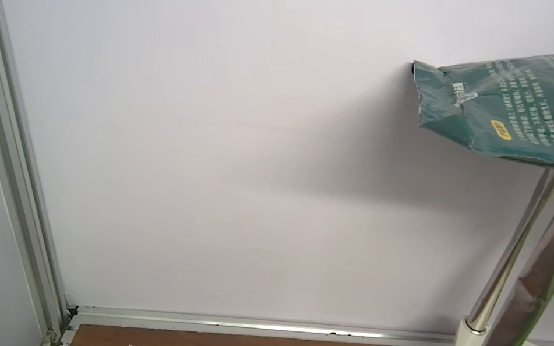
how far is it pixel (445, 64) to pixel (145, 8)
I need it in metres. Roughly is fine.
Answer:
0.31 metres
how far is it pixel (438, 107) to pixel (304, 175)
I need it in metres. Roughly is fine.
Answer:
0.20 metres
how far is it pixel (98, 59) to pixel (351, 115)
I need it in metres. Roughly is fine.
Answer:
0.28 metres
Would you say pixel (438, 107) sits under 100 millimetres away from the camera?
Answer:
nope
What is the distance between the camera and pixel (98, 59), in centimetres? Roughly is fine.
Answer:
42 centimetres
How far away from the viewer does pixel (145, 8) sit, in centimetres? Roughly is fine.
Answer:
40 centimetres
